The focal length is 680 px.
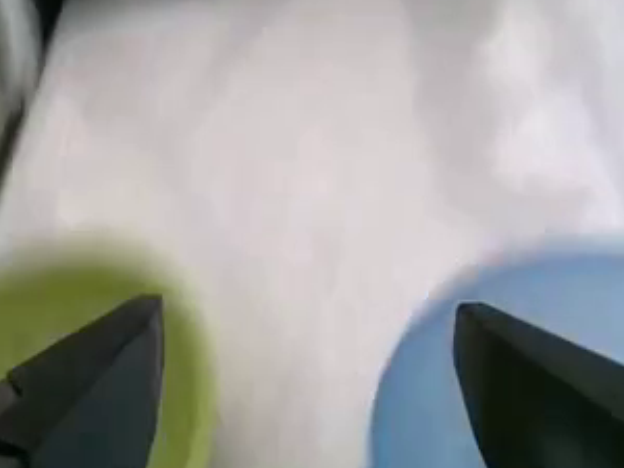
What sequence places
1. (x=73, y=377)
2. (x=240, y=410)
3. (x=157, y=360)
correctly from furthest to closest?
(x=240, y=410)
(x=157, y=360)
(x=73, y=377)

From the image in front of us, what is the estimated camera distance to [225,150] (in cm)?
44.9

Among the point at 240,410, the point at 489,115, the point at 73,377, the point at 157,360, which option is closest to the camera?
the point at 73,377

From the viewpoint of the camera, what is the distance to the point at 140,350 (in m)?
0.087

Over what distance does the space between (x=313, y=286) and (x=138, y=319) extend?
0.952 feet

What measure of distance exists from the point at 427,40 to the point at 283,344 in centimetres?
23.4

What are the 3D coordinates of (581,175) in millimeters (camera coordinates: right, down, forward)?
(146, -32, 384)

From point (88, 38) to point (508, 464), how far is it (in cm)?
54.4

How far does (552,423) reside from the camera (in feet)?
0.266

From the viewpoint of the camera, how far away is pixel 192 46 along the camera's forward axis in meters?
0.516

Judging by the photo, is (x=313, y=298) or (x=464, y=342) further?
(x=313, y=298)

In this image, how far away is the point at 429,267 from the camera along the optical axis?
37.3cm

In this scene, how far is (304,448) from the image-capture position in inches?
13.15

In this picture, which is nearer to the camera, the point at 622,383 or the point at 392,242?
the point at 622,383

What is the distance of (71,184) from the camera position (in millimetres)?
465

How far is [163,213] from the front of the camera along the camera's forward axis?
43.2 centimetres

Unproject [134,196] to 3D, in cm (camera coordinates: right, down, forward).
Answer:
(-12.0, -2.5, 44.5)

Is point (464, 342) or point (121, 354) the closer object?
point (121, 354)

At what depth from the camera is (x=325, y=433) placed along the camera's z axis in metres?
0.337

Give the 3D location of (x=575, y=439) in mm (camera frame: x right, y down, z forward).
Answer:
(28, 22, 77)

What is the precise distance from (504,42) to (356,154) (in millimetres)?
125

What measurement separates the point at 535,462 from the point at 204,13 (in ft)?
1.666

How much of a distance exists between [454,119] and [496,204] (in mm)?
68
